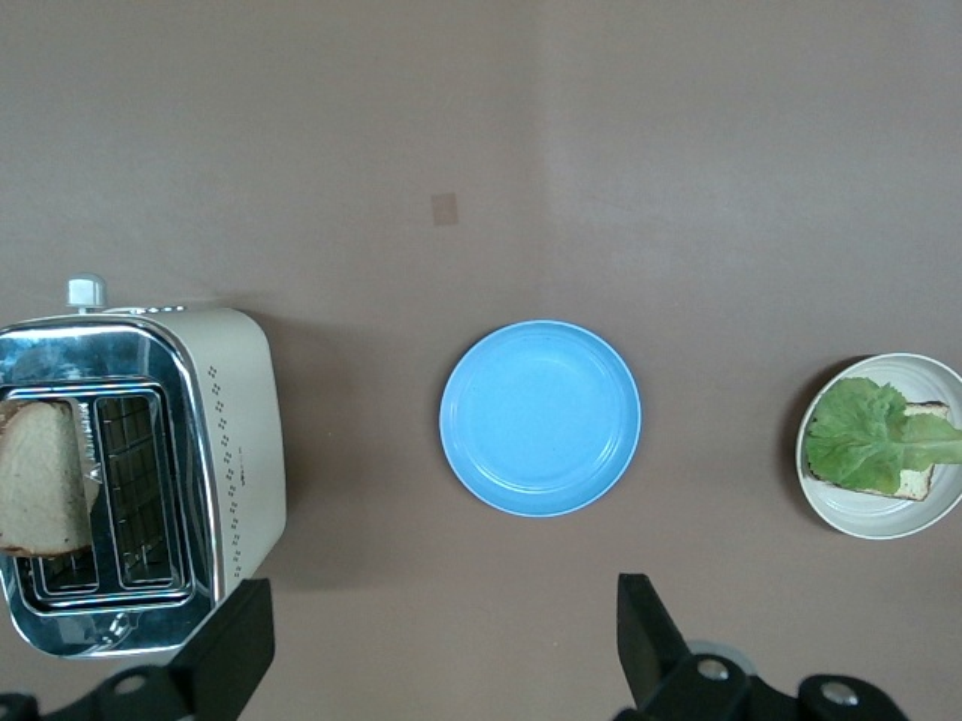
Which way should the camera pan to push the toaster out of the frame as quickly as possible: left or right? Right
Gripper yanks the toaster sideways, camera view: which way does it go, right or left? Right
